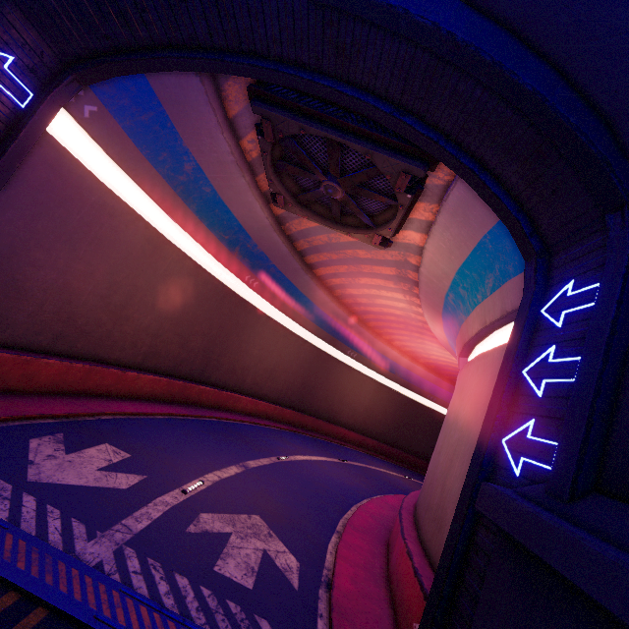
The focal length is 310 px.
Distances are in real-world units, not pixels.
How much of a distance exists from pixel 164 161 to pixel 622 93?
13.0 m

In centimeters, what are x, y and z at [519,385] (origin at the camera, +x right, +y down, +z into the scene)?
(417, 145, 640)

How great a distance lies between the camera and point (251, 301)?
76.0ft

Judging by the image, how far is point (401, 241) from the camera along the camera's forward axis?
14445mm

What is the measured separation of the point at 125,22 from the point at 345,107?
5.74 m

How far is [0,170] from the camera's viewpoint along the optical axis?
25.0ft

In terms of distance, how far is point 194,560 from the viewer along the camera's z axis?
6742mm

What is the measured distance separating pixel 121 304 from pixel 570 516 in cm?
1560

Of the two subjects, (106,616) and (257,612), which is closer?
(106,616)

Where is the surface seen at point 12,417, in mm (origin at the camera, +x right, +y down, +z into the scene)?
(-8566, 2911, 8914)

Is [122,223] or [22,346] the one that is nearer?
[22,346]

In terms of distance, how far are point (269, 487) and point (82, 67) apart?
1463 cm

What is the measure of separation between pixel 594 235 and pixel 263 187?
40.7ft

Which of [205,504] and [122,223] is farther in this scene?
[122,223]

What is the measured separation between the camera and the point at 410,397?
40.0 metres

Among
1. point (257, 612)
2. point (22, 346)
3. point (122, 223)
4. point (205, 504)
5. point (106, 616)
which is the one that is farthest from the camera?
point (122, 223)

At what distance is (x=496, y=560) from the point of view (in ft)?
15.1

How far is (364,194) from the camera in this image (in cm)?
1141

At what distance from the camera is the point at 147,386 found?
16219 mm

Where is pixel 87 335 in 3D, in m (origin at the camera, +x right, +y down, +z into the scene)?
(-9.26, 0.86, 12.86)

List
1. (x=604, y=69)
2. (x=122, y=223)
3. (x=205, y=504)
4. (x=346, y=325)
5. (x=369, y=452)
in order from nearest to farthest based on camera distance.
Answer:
1. (x=604, y=69)
2. (x=205, y=504)
3. (x=122, y=223)
4. (x=346, y=325)
5. (x=369, y=452)

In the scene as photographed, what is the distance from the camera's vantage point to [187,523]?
311 inches

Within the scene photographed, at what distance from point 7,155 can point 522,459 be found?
1295 cm
